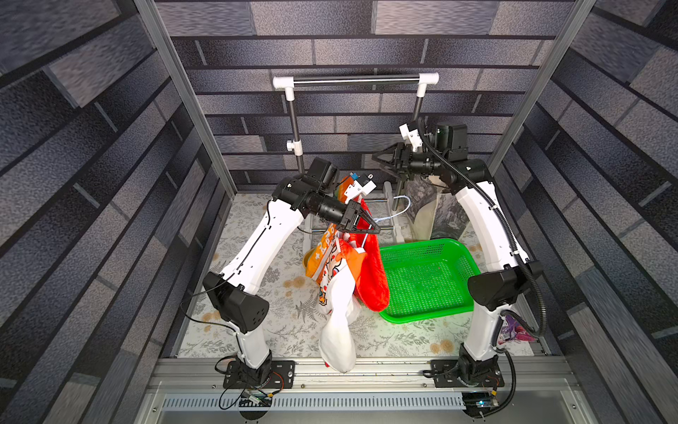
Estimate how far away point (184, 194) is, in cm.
89.7
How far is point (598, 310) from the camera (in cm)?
67.8
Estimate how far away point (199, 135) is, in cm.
99.6
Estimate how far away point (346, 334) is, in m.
0.577
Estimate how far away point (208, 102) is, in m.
0.927
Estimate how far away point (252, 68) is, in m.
0.847
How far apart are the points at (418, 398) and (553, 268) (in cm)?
58.6
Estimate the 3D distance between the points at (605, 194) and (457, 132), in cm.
45.1
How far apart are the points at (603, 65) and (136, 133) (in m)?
1.234
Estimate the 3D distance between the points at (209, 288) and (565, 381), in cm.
99.5
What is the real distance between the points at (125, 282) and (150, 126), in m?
0.435
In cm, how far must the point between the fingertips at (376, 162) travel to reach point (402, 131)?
10.5
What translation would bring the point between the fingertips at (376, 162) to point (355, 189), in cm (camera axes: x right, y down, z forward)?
-6.3, 8.6, -8.3
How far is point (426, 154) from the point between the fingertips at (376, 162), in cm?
13.6
